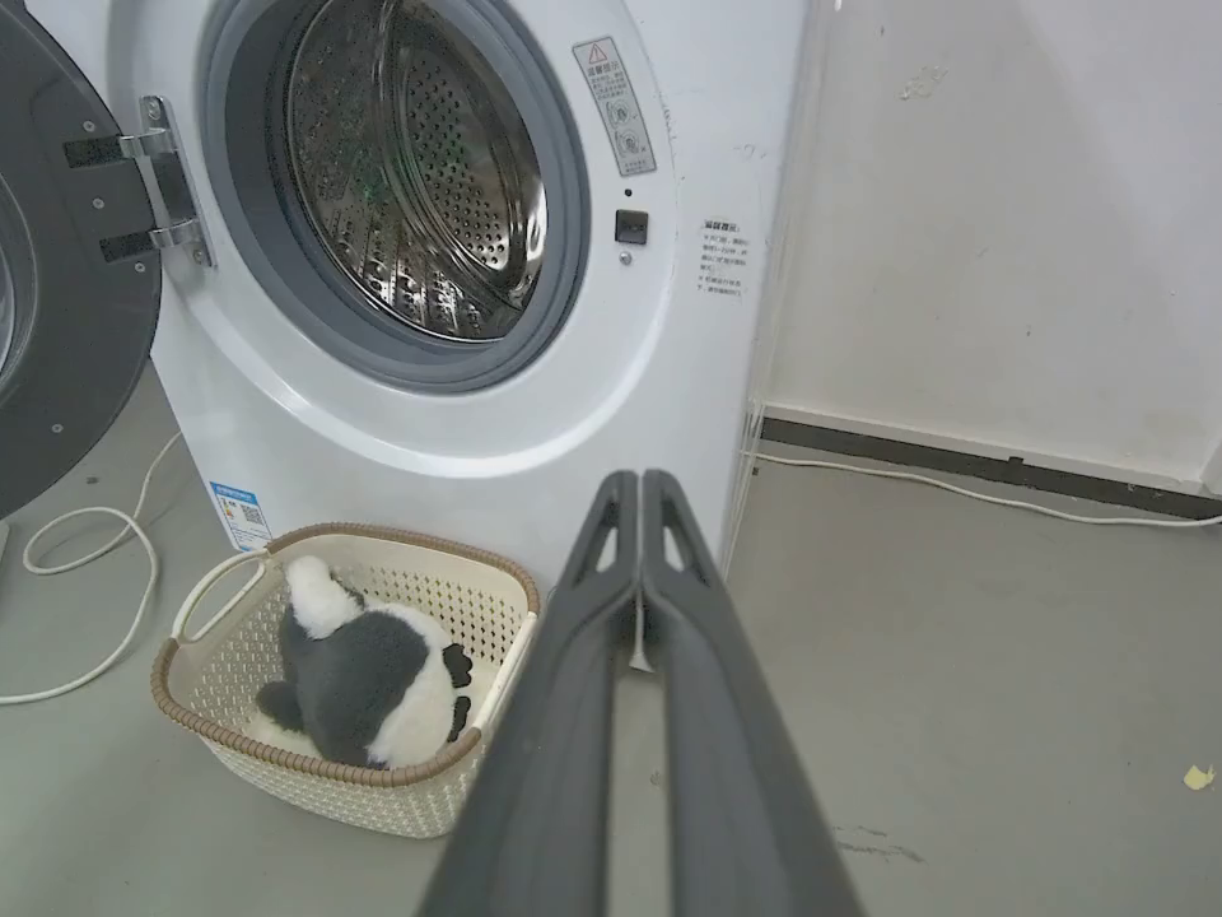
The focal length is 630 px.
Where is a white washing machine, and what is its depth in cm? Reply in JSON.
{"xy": [428, 201], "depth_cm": 76.8}
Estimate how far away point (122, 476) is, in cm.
96.5
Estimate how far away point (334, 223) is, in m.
0.622
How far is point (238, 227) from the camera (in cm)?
53.4
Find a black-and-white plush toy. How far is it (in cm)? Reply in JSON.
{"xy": [377, 670], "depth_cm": 54.6}
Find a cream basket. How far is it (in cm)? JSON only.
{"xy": [461, 583], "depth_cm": 64.0}
